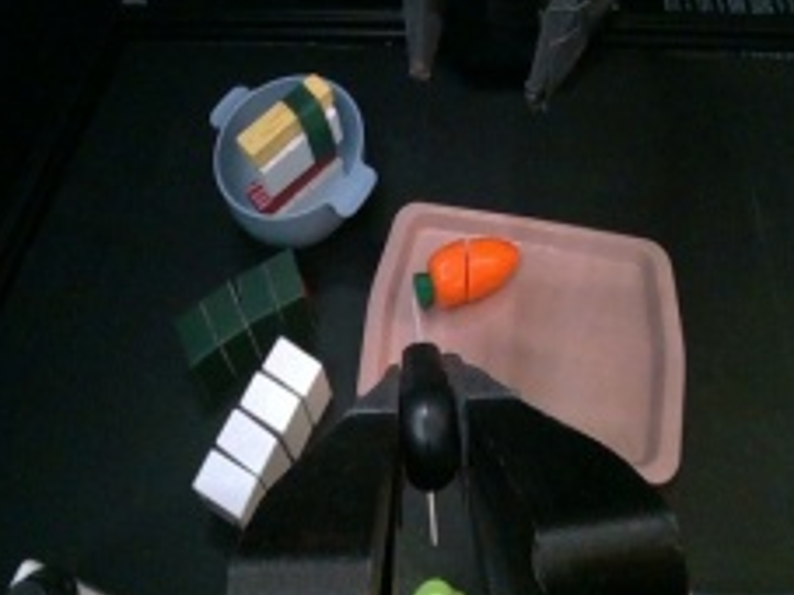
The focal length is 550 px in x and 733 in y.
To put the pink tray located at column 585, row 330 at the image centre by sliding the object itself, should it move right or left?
Left.
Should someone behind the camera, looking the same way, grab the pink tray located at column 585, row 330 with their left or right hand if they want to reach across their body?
Left.
